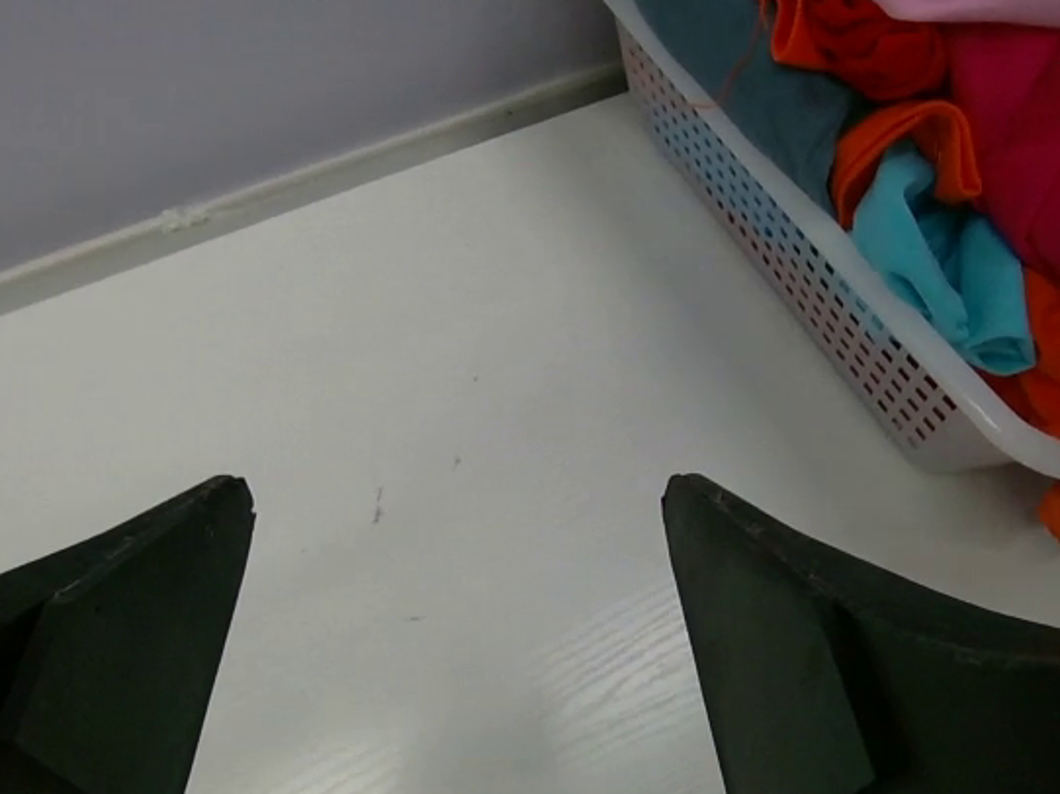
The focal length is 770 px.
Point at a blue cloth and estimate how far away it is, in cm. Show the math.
Pixel: (939, 255)
Edges: (872, 186), (1036, 354)
Size in pixels = √((1036 − 872)² + (354 − 186)²) = 235 px
Real size ≈ 8.0 cm
Distance = focal length × real size ÷ size in pixels = 770 × 8.0 ÷ 235 = 26.2 cm
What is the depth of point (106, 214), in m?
0.436
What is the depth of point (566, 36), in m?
0.469
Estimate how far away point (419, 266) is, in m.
0.419
